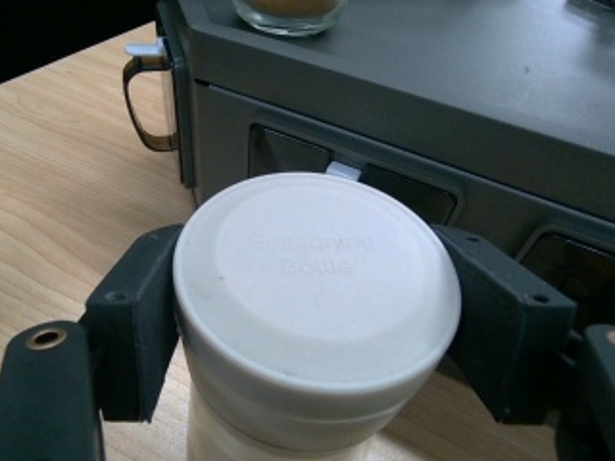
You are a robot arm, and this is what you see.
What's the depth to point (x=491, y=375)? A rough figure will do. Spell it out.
Three inches.
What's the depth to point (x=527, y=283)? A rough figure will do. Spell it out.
Three inches.
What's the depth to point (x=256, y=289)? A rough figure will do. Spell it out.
Three inches.
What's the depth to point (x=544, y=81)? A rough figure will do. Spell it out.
Eight inches.
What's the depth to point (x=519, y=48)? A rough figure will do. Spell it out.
Nine inches.
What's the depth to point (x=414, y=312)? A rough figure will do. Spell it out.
Three inches.
